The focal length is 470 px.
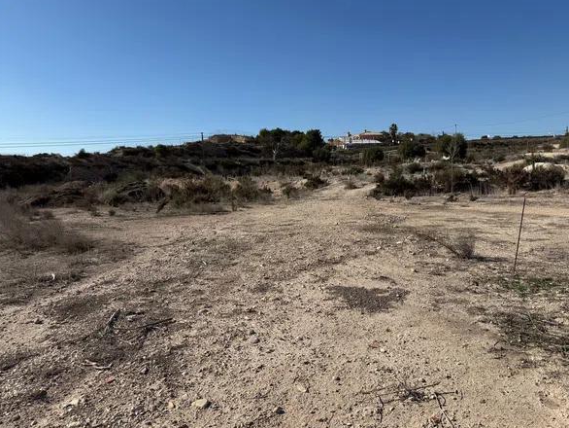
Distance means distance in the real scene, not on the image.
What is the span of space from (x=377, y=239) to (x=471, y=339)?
604cm

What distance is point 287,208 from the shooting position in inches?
760

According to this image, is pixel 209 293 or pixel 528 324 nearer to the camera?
pixel 528 324

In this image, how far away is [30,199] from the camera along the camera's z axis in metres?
21.9

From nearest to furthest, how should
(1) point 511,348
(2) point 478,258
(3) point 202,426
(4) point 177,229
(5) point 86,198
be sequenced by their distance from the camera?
(3) point 202,426
(1) point 511,348
(2) point 478,258
(4) point 177,229
(5) point 86,198

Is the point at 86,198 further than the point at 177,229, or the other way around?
the point at 86,198

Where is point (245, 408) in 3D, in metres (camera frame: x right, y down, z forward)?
(-0.32, 1.56, 3.80)

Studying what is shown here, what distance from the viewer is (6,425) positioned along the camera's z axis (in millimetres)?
3592

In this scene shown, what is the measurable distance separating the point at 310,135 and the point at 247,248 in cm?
6852

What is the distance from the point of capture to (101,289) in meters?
7.22

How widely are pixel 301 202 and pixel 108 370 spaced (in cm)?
1754

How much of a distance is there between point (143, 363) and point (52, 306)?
254cm

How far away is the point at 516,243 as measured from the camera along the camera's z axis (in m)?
10.2

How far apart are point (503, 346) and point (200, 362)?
3032mm

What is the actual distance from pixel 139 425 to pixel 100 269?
5600 millimetres

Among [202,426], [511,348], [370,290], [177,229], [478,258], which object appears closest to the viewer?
[202,426]

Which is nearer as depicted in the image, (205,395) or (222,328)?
(205,395)

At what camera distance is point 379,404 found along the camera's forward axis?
12.3ft

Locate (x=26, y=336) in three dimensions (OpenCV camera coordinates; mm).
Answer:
(-2937, 1388, 5372)

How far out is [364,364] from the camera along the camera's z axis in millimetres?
4478

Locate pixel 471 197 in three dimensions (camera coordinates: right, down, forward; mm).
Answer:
(8110, -695, 20403)

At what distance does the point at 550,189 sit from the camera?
71.8ft

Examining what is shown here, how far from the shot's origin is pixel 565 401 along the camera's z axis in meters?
3.73
